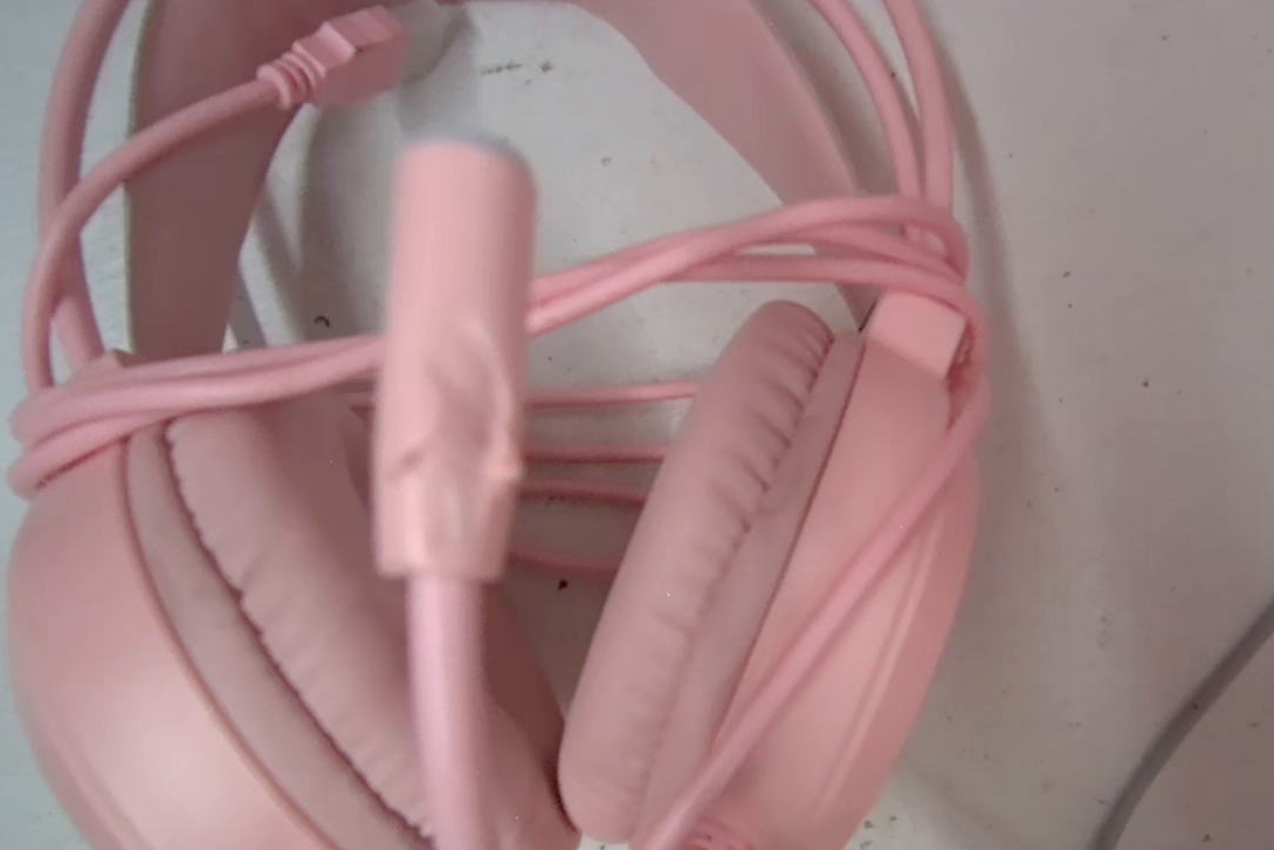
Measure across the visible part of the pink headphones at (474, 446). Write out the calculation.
Real size: about 14.1 cm
Edge pixels: (16, 435), (969, 458)
Apparent size = sqrt((969 - 16)^2 + (458 - 435)^2) = 953 px
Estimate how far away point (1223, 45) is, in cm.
22.1
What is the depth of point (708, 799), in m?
0.102
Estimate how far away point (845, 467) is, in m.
0.111
